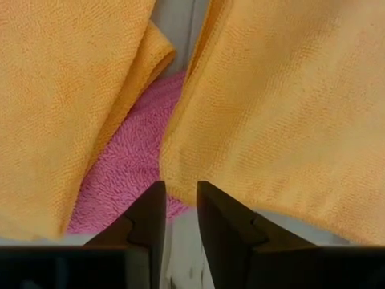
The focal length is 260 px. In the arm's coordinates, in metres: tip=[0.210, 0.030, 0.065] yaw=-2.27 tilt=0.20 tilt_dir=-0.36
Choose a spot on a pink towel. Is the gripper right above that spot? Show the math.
Pink towel: pixel (134, 160)
Spot straight below the gripper: (183, 163)
Error right in the image ~ -0.030 m
Error up in the image ~ 0.001 m
Image right, in the arm's axes = (cos(yaw), sin(yaw)) = (cos(-2.27), sin(-2.27)) = (-0.644, -0.765)
Image up, in the arm's axes = (-sin(yaw), cos(yaw)) = (0.765, -0.644)
Move = error right * image right + error up * image up = -0.030 * (-0.644, -0.765) + 0.001 * (0.765, -0.644) = (0.020, 0.022) m
Goal = tip + move = (0.210, 0.030) + (0.020, 0.022) = (0.230, 0.052) m
Distance to move = sqrt(0.020**2 + 0.022**2) = 0.030 m
Lined up (within 0.02 m)? 0.030 >= 0.02, so no
